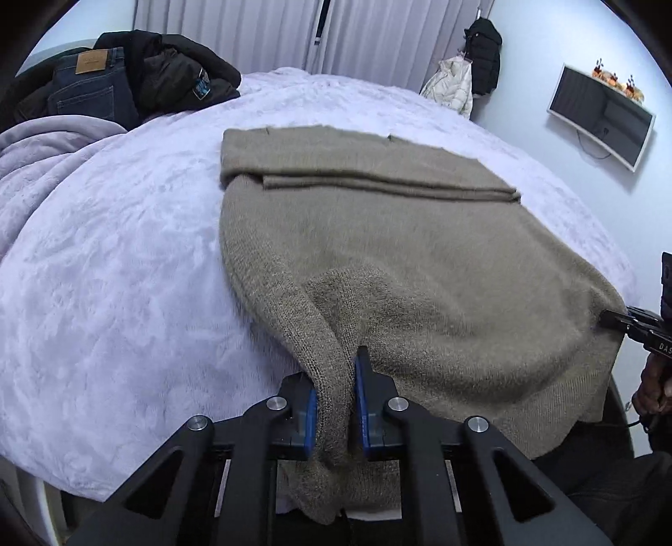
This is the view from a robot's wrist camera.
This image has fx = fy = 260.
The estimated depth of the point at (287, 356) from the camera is 13.1 cm.
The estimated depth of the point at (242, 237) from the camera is 16.8 cm.
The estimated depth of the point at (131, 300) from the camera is 13.3 cm.
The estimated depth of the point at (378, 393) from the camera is 8.4 cm.
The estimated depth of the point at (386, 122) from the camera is 54.1 cm.
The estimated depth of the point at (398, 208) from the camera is 24.1 cm.
